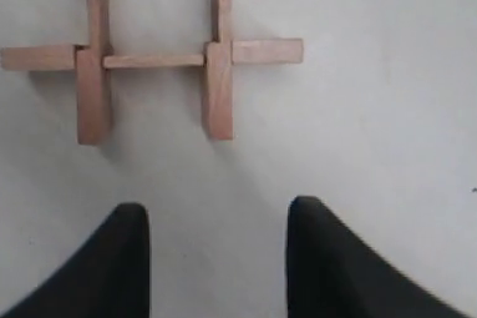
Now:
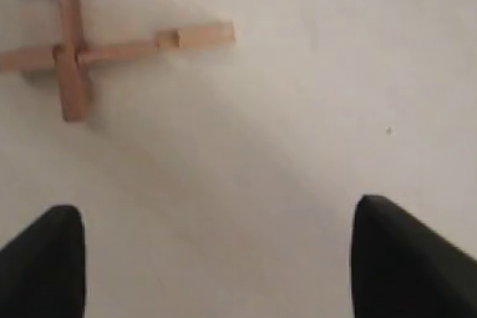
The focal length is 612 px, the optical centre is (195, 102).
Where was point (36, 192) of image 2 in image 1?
[28, 235]
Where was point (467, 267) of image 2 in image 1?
on the gripper
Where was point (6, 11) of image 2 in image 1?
[15, 0]
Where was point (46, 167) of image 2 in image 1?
[45, 203]
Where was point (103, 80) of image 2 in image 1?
[127, 98]
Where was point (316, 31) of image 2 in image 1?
[399, 58]
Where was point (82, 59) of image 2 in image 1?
[109, 63]
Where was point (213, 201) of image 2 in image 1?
[253, 264]
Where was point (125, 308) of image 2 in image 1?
out of view
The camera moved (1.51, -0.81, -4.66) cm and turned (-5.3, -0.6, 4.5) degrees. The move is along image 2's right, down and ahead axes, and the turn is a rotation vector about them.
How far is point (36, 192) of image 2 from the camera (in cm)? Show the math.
Match in image 1: (28, 235)
Lens distortion: small
Corrected for the turn = (28, 235) rotated by (5.3, 0.6, -4.5) degrees = (46, 189)
Parallax in x = 46 - 36 = 10 px
Pixels from centre = 46 - 195 = -149 px
Depth = (focal length · move right - pixels from centre · move ahead) / parallax = (612 · 1.51 - (-149) · (-4.66)) / 10 = (924.12 - 694.34) / 10 = 229.78 / 10 = 23.0 cm
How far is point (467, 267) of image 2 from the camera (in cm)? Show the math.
Match in image 1: it moves with the camera, so can't triangulate
Depth ≈ 8.8 cm
